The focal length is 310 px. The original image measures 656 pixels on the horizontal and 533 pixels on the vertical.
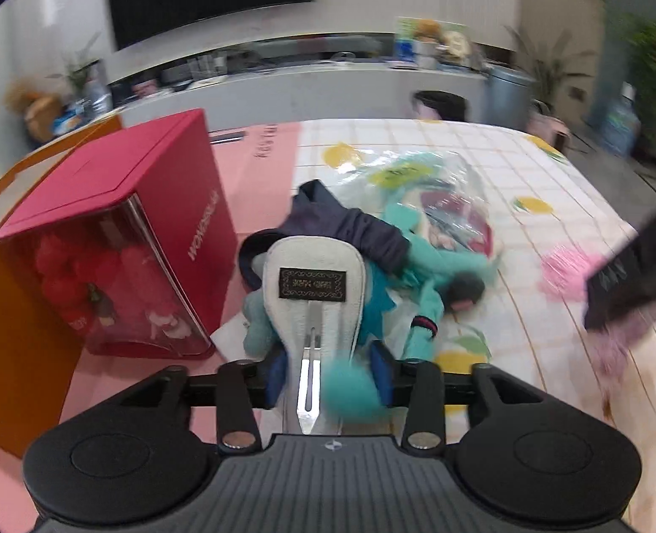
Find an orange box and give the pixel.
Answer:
(24,312)

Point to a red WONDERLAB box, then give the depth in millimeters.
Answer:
(133, 228), 111 millimeters

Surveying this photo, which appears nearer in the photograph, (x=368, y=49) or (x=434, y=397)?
(x=434, y=397)

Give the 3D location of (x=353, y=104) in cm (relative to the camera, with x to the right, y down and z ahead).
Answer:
(12.3, -80.4, 141.7)

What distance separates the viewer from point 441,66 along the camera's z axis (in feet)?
4.379

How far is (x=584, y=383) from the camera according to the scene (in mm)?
143

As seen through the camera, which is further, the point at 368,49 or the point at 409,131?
the point at 368,49

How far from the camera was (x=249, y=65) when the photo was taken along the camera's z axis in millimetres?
1441

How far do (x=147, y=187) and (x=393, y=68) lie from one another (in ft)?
5.189

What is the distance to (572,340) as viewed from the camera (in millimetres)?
166

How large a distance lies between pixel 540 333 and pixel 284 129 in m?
0.394

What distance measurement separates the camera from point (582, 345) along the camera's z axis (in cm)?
16.2

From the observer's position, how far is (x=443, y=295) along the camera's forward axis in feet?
0.595

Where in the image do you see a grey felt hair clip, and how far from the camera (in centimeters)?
[314,283], 15.0 centimeters

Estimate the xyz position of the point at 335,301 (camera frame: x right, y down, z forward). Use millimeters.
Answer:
(3, 16, 147)

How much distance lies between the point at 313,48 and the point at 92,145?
1678mm

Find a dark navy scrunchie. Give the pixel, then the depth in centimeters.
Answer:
[352, 228], 18.5 centimeters

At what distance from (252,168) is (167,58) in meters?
1.726

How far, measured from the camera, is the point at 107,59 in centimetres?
126.9

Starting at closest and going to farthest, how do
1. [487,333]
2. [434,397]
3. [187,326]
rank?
1. [434,397]
2. [187,326]
3. [487,333]

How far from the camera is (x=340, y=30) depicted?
133.4cm
